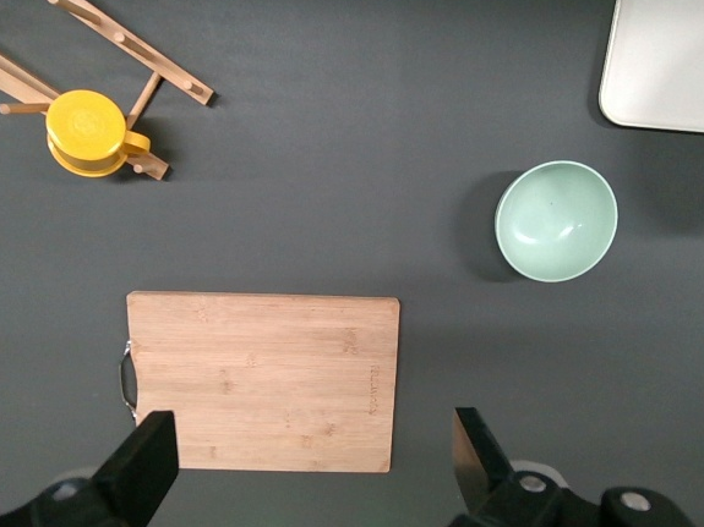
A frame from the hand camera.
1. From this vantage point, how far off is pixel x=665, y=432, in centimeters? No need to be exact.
64 cm
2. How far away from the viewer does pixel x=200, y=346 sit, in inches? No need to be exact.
23 in
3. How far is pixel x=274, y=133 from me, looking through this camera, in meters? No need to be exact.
0.54 m
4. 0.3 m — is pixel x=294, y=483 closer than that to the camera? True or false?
false
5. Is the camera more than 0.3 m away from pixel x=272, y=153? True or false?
true
